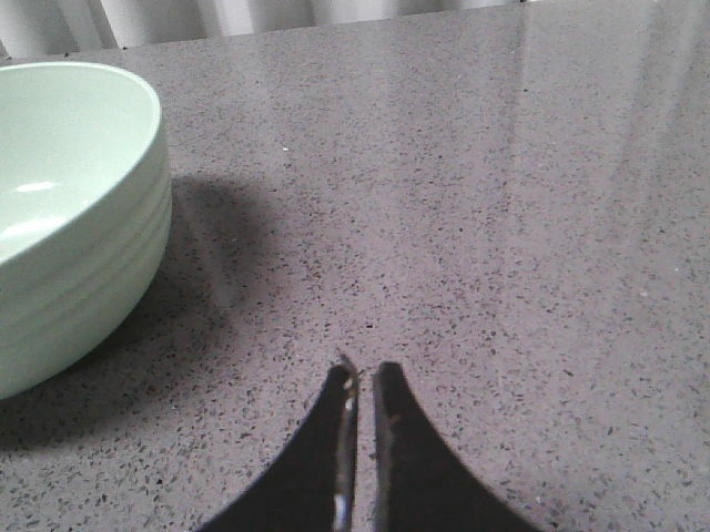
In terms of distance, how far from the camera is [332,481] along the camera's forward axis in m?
0.072

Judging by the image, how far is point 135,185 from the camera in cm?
20.5

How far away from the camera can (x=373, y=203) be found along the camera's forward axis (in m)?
0.335

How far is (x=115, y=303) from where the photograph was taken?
22.2 centimetres

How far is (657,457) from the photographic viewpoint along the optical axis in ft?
0.654

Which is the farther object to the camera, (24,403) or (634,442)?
(24,403)

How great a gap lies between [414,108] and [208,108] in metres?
0.174

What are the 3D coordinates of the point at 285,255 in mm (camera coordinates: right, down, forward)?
(-42, 1, 306)

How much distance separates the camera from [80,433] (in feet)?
0.757

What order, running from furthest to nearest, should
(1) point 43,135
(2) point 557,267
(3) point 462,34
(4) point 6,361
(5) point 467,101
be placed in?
(3) point 462,34 > (5) point 467,101 > (1) point 43,135 > (2) point 557,267 > (4) point 6,361

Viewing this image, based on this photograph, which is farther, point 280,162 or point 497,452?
point 280,162

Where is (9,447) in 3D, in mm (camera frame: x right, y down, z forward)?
(-147, 81, 229)

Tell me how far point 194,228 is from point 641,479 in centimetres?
26.3

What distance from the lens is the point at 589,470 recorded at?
0.651ft

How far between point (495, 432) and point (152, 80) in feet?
1.505

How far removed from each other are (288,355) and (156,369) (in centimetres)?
6.1

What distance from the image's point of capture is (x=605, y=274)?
0.270 metres
